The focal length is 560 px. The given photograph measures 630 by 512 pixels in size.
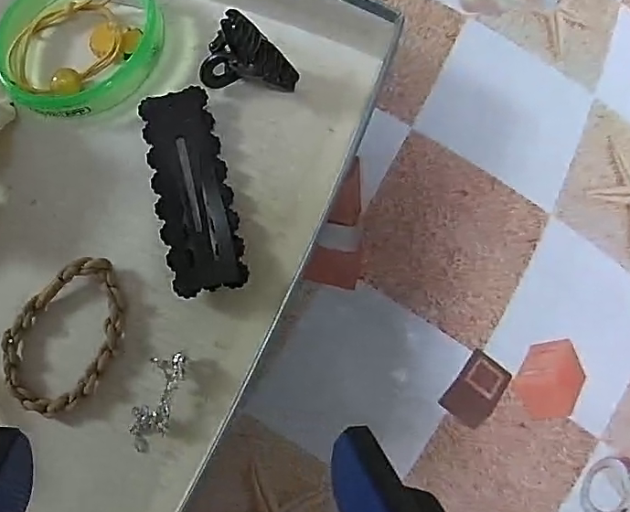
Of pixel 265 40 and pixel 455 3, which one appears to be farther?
pixel 455 3

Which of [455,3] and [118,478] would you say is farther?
[455,3]

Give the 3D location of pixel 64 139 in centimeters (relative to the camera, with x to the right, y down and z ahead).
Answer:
(-10.3, -5.1, 21.7)

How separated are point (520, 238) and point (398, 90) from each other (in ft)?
0.254

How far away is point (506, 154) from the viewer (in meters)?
0.225

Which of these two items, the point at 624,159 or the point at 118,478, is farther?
the point at 624,159

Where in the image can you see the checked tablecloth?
(606, 237)

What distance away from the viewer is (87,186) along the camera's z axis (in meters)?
0.214

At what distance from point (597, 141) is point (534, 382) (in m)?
0.108

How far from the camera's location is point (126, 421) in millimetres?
201

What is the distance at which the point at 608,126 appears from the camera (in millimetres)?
228

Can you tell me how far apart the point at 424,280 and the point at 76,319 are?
13.7 cm

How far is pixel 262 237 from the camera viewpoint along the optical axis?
0.214m

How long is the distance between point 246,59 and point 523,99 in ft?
0.394

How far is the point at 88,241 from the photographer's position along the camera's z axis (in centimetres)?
21.1

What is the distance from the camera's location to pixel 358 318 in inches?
8.40

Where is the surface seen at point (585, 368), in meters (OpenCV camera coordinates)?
(0.115, 0.043, 0.212)

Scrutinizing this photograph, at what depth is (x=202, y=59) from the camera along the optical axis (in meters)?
0.225
